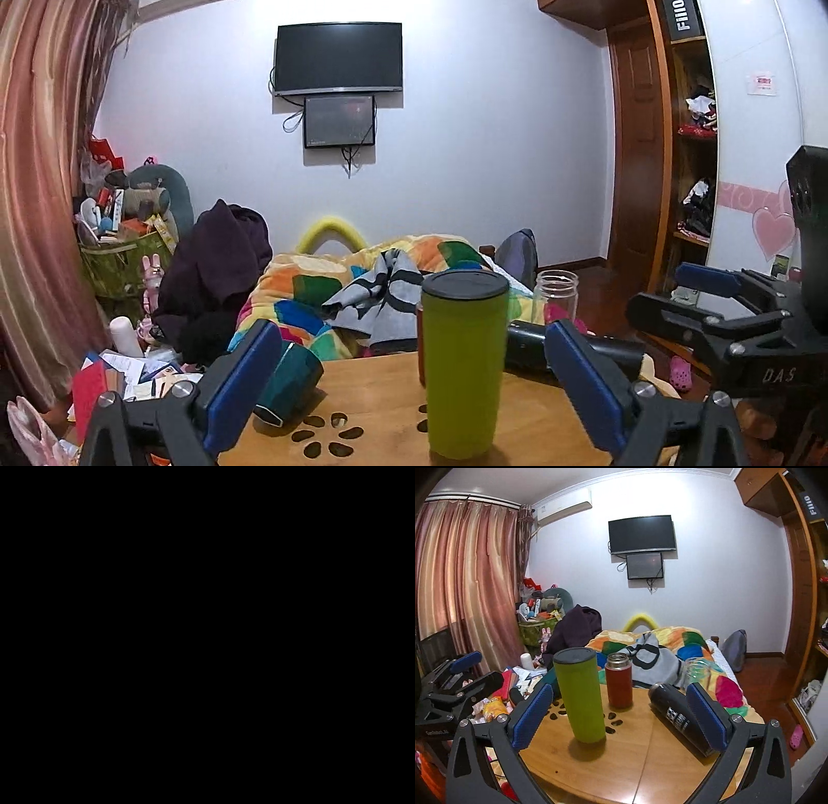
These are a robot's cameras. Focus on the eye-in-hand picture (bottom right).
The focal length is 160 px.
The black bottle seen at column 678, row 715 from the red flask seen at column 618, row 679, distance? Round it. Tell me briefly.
Roughly 15 centimetres in a straight line.
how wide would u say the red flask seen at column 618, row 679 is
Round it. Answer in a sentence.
My estimate is 6 centimetres.
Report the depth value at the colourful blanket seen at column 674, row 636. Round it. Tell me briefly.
Around 101 centimetres.
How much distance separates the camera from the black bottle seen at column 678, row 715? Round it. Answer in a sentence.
That's 26 centimetres.
